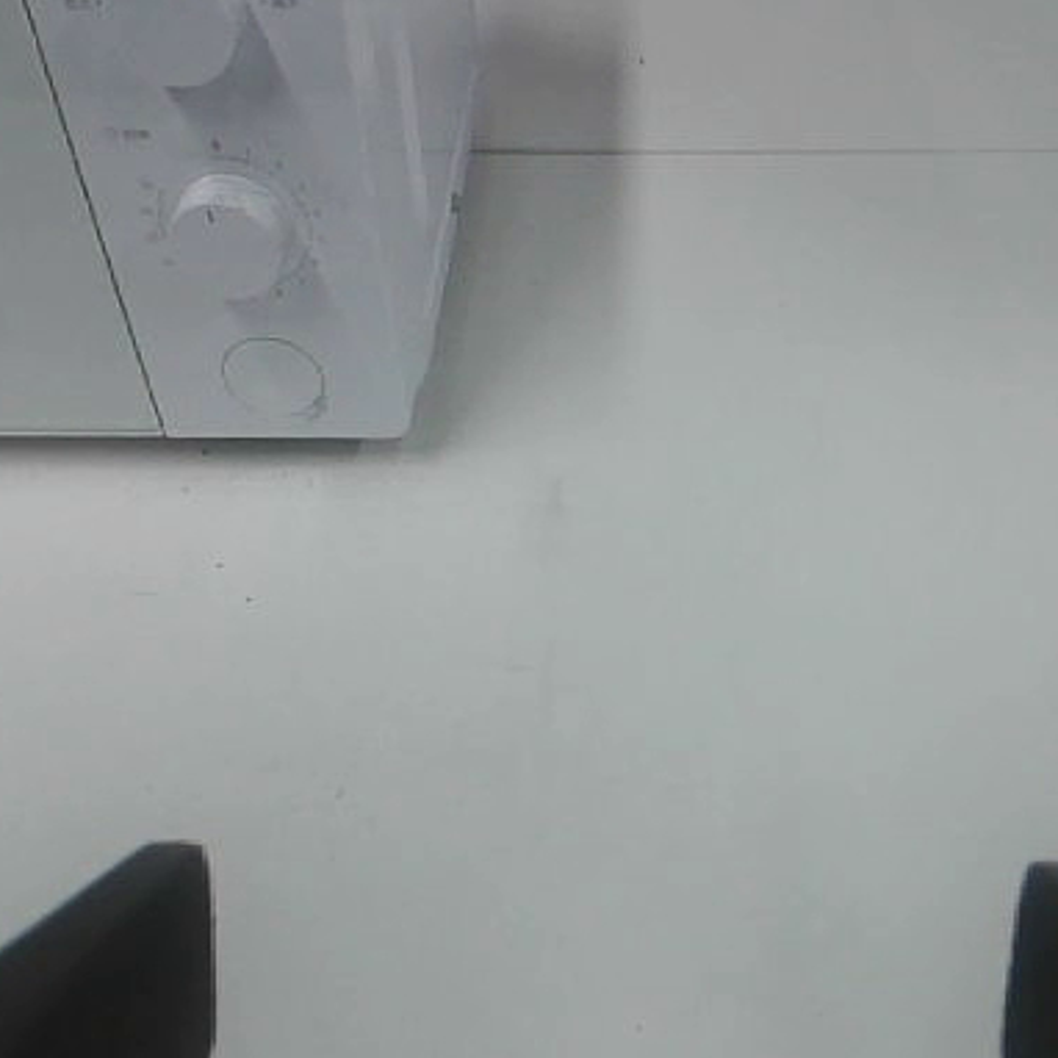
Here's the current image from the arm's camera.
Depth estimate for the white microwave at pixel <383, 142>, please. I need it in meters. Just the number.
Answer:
0.456
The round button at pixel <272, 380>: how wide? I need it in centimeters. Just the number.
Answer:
3.5
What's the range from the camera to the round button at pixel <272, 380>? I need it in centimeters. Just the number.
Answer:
49.6
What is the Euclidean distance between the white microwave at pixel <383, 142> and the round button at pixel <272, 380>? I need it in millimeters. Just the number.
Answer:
95
